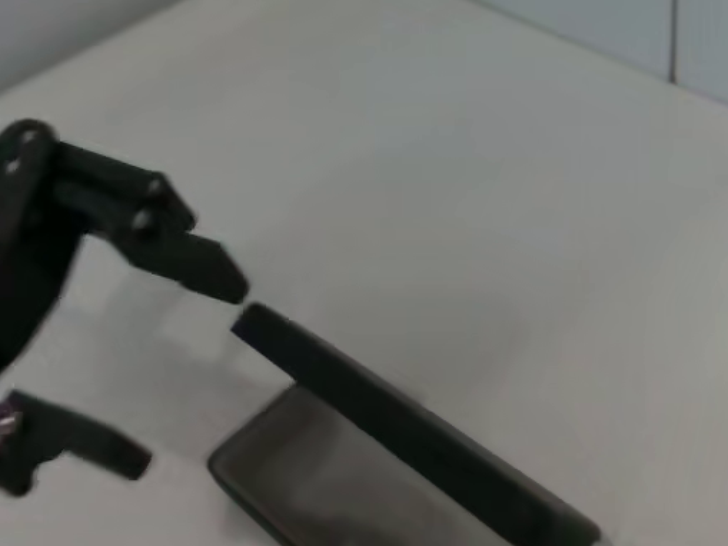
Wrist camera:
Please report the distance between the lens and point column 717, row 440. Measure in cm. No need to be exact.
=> About 36 cm from the camera.
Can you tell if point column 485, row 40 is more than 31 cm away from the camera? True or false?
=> true
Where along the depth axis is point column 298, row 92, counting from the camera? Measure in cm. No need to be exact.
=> I'd say 61 cm.
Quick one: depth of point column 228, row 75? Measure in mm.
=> 648 mm, roughly.
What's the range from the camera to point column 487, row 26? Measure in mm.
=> 623 mm.
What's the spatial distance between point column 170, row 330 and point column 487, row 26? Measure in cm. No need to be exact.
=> They're about 32 cm apart.
